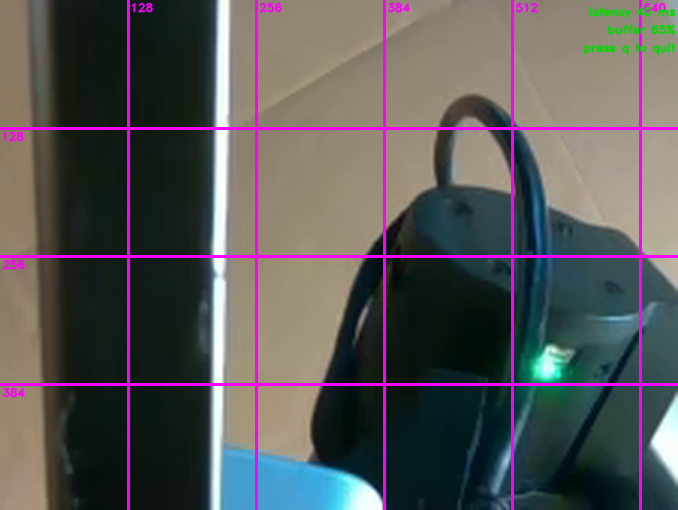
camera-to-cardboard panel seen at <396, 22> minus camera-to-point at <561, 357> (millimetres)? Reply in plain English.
The difference in camera distance, the cardboard panel seen at <396, 22> minus the point at <561, 357>, is 649 mm.
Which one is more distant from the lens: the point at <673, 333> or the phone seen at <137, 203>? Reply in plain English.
Between the phone seen at <137, 203> and the point at <673, 333>, the one that lies farther from the camera is the point at <673, 333>.
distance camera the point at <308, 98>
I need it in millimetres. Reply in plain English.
The point at <308, 98> lies at roughly 883 mm from the camera.
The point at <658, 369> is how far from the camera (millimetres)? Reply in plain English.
Measured from the camera, the point at <658, 369> is 238 mm away.
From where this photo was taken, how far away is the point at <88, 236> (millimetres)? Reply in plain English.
The point at <88, 236> sits 53 mm from the camera.
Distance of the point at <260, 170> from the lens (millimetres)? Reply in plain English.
The depth of the point at <260, 170> is 898 mm.
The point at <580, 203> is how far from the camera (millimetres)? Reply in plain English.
The camera depth at the point at <580, 203> is 917 mm.
